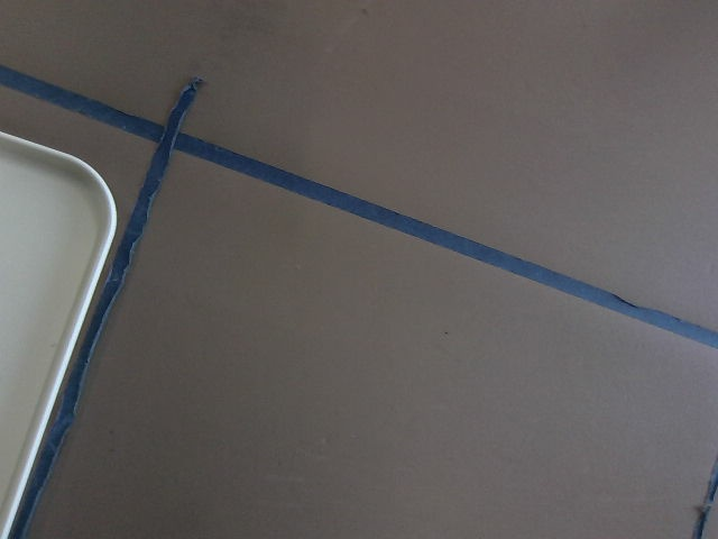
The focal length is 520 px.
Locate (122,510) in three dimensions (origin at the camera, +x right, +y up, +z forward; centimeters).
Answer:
(-13.2, -13.3, 29.0)

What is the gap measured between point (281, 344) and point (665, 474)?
0.873ft

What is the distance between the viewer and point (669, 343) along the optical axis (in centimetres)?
34.2

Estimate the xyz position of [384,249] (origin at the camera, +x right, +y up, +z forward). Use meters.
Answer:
(0.015, 0.014, 0.313)

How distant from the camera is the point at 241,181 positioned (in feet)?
0.984

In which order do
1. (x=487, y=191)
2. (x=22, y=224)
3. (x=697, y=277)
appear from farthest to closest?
1. (x=697, y=277)
2. (x=487, y=191)
3. (x=22, y=224)

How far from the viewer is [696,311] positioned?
34.5 cm

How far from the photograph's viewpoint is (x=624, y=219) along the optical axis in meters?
0.337

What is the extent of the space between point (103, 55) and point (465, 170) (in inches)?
8.52

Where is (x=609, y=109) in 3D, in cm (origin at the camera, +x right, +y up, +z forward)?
(16.1, 10.5, 33.5)

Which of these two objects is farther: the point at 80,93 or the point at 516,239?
the point at 516,239

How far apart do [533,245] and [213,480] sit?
0.777 feet

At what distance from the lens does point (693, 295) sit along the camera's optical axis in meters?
0.345

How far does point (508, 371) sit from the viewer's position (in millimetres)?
325

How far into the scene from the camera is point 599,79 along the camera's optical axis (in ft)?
1.094

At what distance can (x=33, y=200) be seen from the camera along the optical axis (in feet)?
0.918

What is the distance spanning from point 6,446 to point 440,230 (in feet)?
0.883

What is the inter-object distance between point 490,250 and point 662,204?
122 mm

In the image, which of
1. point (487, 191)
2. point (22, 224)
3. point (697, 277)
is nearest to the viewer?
point (22, 224)

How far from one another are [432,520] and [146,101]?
297mm

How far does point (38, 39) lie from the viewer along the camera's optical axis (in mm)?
283

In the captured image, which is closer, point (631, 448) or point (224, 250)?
point (224, 250)
